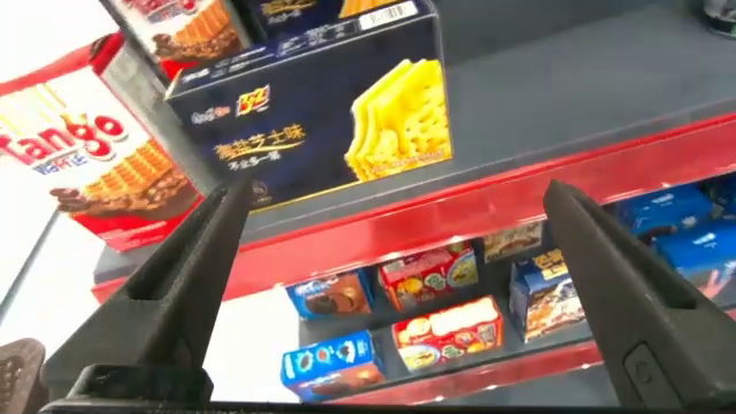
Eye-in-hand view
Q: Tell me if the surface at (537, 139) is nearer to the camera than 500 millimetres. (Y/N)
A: Y.
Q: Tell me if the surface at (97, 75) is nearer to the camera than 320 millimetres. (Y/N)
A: Y.
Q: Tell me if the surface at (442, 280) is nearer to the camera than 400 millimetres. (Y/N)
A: N.
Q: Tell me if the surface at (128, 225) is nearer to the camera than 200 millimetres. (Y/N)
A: N.
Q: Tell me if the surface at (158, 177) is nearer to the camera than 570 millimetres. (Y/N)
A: Y.
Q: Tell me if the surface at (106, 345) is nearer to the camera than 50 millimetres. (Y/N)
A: N.
